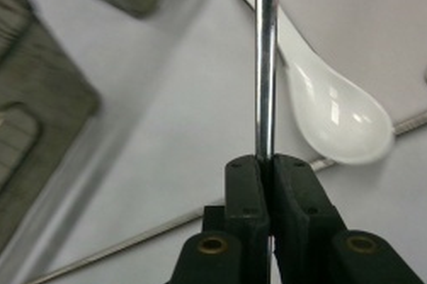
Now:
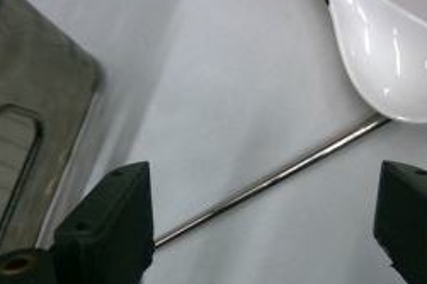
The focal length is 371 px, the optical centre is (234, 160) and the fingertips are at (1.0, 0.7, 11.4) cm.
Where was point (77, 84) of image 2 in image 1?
[77, 106]
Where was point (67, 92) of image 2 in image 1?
[67, 111]
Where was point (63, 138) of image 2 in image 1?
[57, 147]
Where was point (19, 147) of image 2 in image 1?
[25, 134]
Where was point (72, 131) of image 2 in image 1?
[65, 142]
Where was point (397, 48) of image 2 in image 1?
[337, 106]
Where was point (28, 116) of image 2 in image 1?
[34, 117]
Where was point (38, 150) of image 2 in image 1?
[37, 142]
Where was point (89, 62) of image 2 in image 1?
[91, 91]
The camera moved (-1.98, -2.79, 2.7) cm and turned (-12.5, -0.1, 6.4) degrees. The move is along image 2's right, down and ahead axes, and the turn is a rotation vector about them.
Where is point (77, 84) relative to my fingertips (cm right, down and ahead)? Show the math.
Match in image 1: (77, 106)
Lens distortion: small
Without the rotation = (77, 106) rotated by (12.5, 0.1, -6.4) degrees = (60, 39)
Disparity in y = 39 − 84 = -45 px
Pixels from centre = 39 − 160 = -121 px
Depth = (focal length × move down − pixels from centre × move ahead) / disparity = (371 × (-2.79) − (-121) × 2.7) / (-45) = (-1035.09 − (-326.7)) / (-45) = -708.39 / (-45) = 15.7 cm
Right of the camera = (x − centre x) × depth / focal length = (77 − 234) × 15.7 / 371 = -6.6 cm
Down from the camera = (y − centre y) × depth / focal length = (84 − 160) × 15.7 / 371 = -3.2 cm
Offset = (right, down, depth) − fingertips = (-6.6, -3.2, 15.7) − (1.0, 0.7, 11.4) = (-7.6, -3.9, 4.3) cm
If I closed now, would that point be between the fingertips? no
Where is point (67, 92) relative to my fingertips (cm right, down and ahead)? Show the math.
Match in image 1: (67, 111)
Lens distortion: small
Without the rotation = (67, 111) rotated by (12.5, 0.1, -6.4) degrees = (50, 45)
Disparity in y = 45 − 92 = -47 px
Pixels from centre = 45 − 160 = -115 px
Depth = (focal length × move down − pixels from centre × move ahead) / disparity = (371 × (-2.79) − (-115) × 2.7) / (-47) = (-1035.09 − (-310.5)) / (-47) = -724.59 / (-47) = 15.4 cm
Right of the camera = (x − centre x) × depth / focal length = (67 − 234) × 15.4 / 371 = -6.9 cm
Down from the camera = (y − centre y) × depth / focal length = (92 − 160) × 15.4 / 371 = -2.8 cm
Offset = (right, down, depth) − fingertips = (-6.9, -2.8, 15.4) − (1.0, 0.7, 11.4) = (-7.9, -3.5, 4.0) cm
If I closed now, would that point be between the fingertips? no
